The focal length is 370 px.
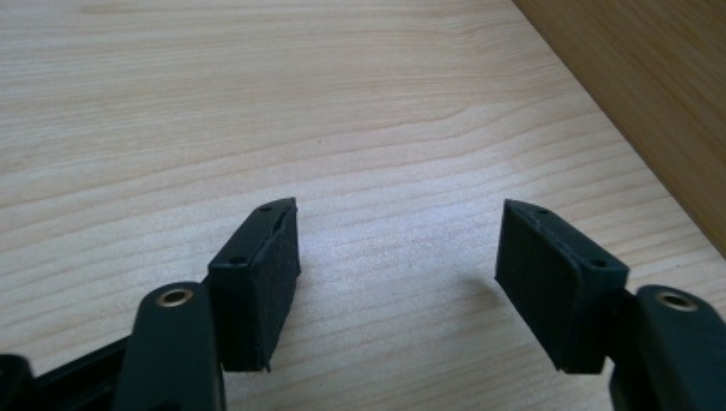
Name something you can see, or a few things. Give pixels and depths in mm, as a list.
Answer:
- box wall (649, 95): 132 mm

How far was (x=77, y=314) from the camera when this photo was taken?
97 millimetres

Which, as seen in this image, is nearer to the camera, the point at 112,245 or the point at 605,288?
the point at 605,288

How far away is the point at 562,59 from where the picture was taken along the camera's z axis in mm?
168

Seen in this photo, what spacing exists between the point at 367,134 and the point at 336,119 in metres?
0.014

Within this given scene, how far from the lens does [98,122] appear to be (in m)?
0.133

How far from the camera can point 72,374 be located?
0.195ft

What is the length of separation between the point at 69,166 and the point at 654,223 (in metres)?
0.198

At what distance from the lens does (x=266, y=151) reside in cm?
13.1

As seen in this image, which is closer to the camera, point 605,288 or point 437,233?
point 605,288

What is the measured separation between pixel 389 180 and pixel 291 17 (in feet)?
0.331

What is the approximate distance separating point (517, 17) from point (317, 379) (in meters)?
0.188

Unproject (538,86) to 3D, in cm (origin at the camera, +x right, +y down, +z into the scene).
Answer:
(7.6, -5.1, 15.8)

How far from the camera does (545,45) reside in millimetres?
173

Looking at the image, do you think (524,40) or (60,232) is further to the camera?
(524,40)

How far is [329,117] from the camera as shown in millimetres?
141

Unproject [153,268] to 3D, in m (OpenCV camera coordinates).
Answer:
(-0.060, 0.018, 0.105)

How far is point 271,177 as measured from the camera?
125 millimetres
